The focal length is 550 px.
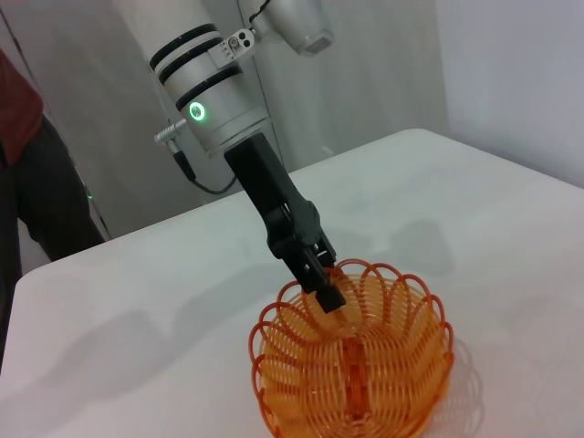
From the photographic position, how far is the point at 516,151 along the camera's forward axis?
0.660 m

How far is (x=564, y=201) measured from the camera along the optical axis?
53.7cm

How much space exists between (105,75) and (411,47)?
40.62 inches

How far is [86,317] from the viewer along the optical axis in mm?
534

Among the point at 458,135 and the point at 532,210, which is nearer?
the point at 532,210

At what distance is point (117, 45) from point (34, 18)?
215 mm

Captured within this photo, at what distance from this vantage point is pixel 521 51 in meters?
0.593

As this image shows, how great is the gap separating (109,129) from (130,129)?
0.059 meters

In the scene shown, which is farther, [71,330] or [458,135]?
[458,135]

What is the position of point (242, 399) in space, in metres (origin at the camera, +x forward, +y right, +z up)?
(0.397, -0.040, -0.128)

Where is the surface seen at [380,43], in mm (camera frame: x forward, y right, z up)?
(912, 134, 292)

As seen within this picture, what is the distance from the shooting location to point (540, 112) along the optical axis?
0.598 m

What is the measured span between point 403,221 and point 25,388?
37.5 cm

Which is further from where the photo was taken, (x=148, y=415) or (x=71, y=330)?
(x=71, y=330)

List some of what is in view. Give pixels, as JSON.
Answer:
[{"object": "basket", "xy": [356, 365]}]

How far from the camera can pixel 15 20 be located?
1.468 metres

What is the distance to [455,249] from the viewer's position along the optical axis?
0.502m

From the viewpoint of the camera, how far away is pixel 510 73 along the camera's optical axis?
2.039ft
